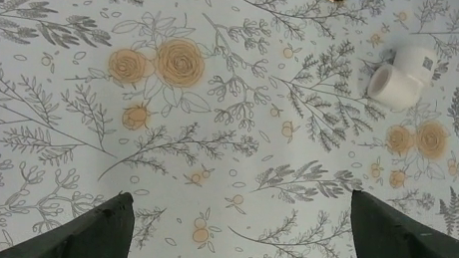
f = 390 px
> If the camera pans right, will the white elbow fitting drift toward the middle of the frame? Return JSON.
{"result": "yes"}
> Which half of the picture would contain the white elbow fitting, left or right, after a flip that keeps the left and right edges where they are? Return JSON.
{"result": "right"}
